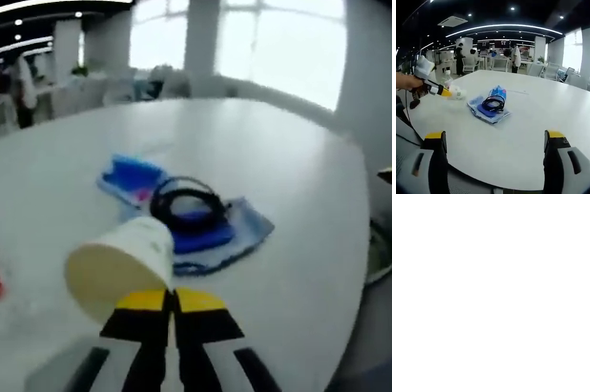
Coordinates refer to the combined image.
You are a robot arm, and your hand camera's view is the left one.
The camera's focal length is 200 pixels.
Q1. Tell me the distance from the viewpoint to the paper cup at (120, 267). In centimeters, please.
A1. 9.8 centimeters

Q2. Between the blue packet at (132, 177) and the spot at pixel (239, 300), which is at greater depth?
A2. the blue packet at (132, 177)

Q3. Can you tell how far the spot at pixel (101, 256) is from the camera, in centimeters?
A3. 9.7 centimeters

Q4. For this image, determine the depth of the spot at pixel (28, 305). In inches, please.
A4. 6.0 inches

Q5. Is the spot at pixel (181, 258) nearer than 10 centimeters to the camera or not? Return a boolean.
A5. false

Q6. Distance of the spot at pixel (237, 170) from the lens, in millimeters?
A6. 488 millimeters

